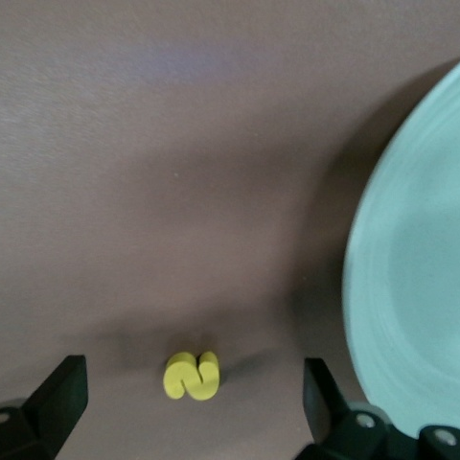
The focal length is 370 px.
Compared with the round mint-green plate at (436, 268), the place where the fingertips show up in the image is lower.
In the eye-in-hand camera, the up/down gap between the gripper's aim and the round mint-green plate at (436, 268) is 45 millimeters up.
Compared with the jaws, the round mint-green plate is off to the right.
